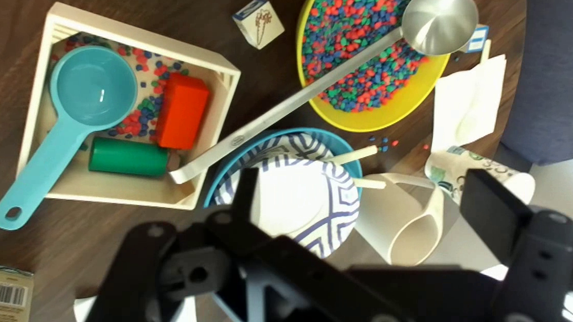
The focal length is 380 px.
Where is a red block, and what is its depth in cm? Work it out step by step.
Position in the image: (182, 111)
Endpoints: (174, 149), (191, 76)
Size in the image = √((191 - 174)² + (149 - 76)²) = 75 px
Physical size ≈ 6.6 cm
Distance from the camera = focal length · physical size / size in the image = 380 · 6.6 / 75 = 33.4 cm
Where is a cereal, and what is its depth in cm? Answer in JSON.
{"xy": [353, 31], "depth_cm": 36.9}
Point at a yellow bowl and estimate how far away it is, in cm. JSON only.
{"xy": [394, 117], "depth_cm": 39.2}
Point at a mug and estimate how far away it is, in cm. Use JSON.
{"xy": [394, 211], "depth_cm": 43.9}
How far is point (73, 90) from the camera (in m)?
0.281
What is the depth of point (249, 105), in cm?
38.5
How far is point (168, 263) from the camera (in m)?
0.099
